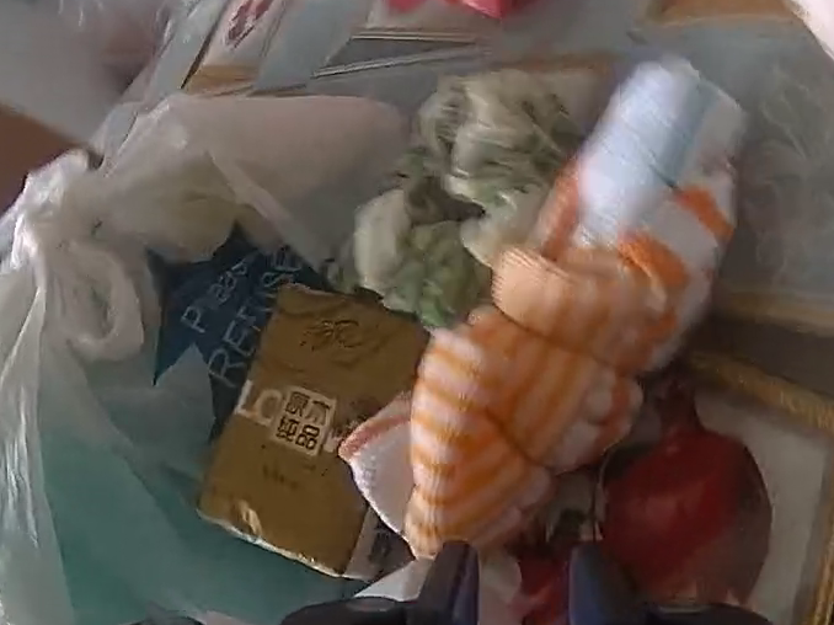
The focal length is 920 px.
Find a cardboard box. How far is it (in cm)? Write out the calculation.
Position in the image: (333, 361)
Edge pixels: (271, 547), (373, 303)
Size in the image = √((373 - 271)² + (547 - 303)²) = 264 px
Actual size ≈ 7.2 cm
Distance = focal length · actual size / size in the image = 920 · 7.2 / 264 = 25.1 cm
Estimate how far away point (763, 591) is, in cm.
16.6
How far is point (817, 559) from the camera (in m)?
0.161
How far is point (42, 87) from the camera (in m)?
1.752
